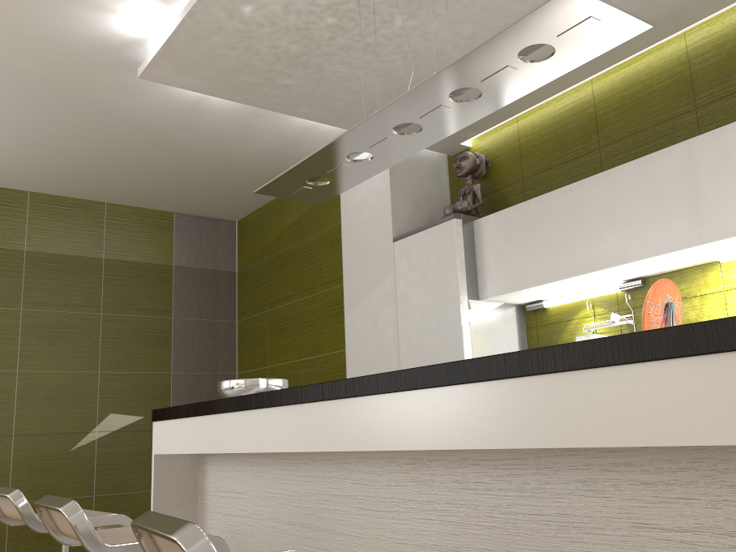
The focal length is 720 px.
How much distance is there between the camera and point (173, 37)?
3077mm

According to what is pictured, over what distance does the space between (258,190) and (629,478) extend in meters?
1.97

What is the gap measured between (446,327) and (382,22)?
154 centimetres

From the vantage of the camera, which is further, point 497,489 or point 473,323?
point 473,323

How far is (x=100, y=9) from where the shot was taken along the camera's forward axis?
9.87 feet

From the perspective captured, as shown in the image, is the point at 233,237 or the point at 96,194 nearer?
the point at 96,194

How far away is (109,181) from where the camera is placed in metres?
4.96

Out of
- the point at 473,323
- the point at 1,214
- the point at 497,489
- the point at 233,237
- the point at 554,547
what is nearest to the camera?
the point at 554,547

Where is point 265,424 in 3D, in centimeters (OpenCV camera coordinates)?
(-34, 49, 236)

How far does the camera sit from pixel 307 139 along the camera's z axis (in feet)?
14.4

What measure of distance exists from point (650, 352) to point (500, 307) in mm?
2590

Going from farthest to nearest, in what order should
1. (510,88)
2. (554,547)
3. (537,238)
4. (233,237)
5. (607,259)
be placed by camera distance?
(233,237) → (537,238) → (607,259) → (510,88) → (554,547)

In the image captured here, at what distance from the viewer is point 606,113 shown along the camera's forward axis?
3.56 meters

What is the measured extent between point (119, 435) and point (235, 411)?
2.94 metres

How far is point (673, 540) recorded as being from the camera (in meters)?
1.38

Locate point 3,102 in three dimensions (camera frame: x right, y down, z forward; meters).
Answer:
(-1.90, -0.90, 3.78)

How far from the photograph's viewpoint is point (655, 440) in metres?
1.20

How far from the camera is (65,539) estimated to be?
2109mm

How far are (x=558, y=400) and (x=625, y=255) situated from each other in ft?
5.95

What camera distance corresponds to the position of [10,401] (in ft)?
15.6

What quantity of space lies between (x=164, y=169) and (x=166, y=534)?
3.91 meters

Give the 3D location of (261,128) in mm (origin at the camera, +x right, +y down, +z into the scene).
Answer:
(-622, -862, 4212)

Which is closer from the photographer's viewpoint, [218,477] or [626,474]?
[626,474]
